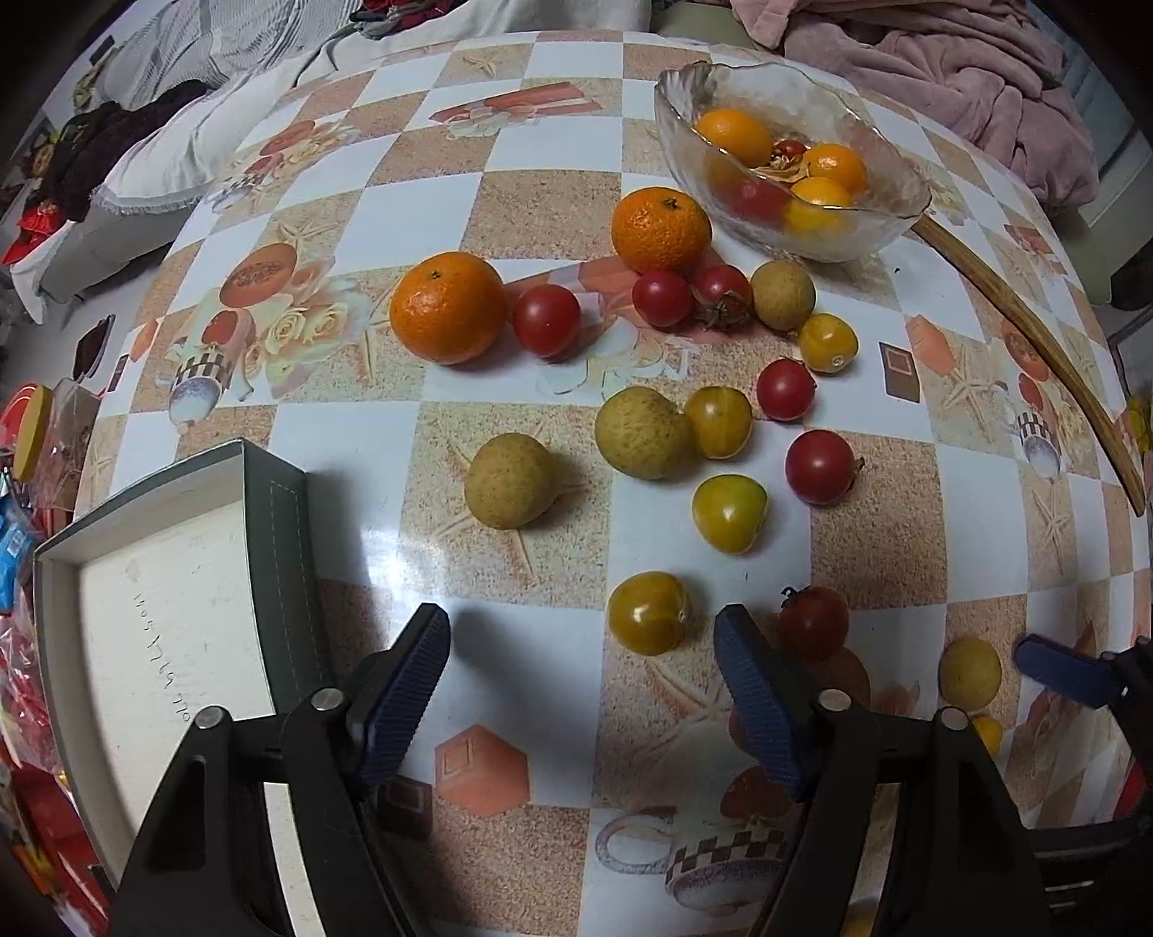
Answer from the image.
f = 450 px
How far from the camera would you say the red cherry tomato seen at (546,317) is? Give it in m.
Approximately 0.131 metres
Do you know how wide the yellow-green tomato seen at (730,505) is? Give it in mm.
Approximately 21 millimetres
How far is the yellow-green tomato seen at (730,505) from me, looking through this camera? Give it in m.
Approximately 0.115 metres
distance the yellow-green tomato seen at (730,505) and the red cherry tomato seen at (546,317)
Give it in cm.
Approximately 7.9 centimetres
